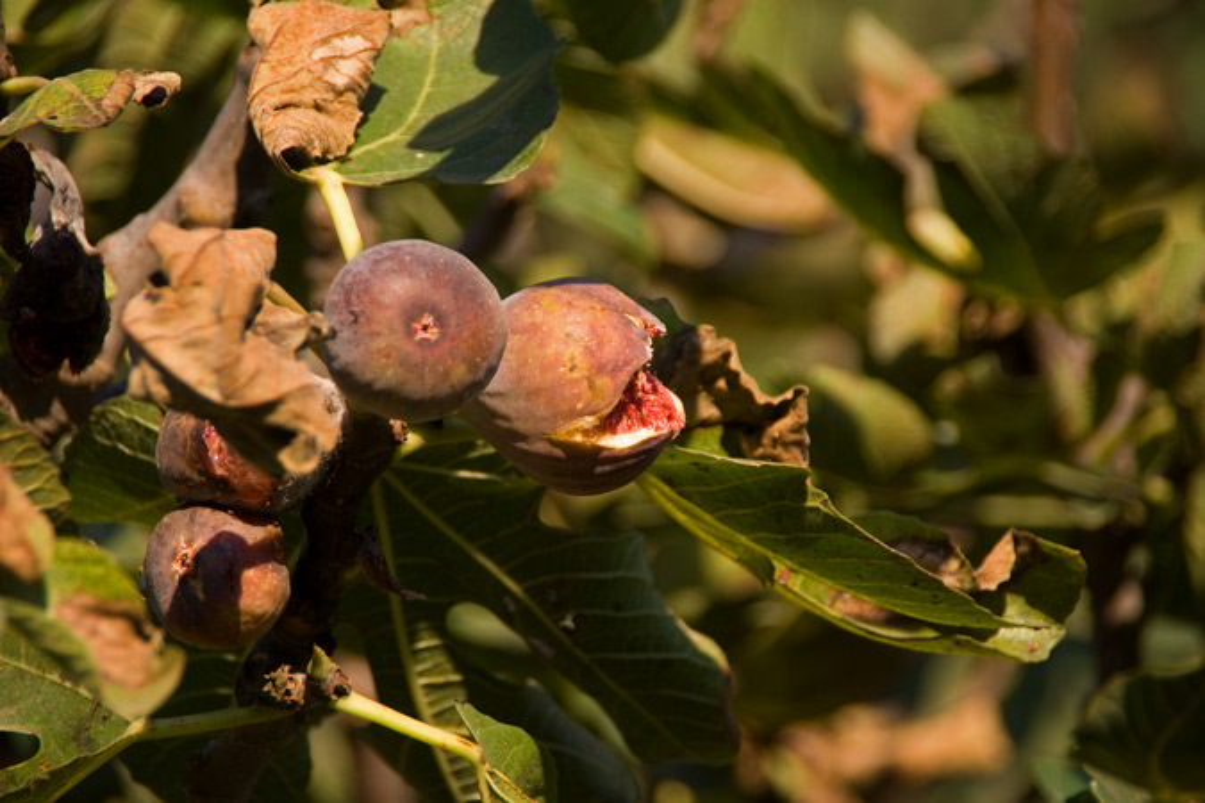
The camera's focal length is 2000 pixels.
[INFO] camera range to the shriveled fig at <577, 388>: 44.0 centimetres
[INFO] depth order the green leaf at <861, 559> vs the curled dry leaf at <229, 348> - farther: the green leaf
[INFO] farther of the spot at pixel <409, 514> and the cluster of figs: the spot at pixel <409, 514>
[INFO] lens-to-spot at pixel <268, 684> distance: 46.9 centimetres
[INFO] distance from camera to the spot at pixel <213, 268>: 41.9 centimetres
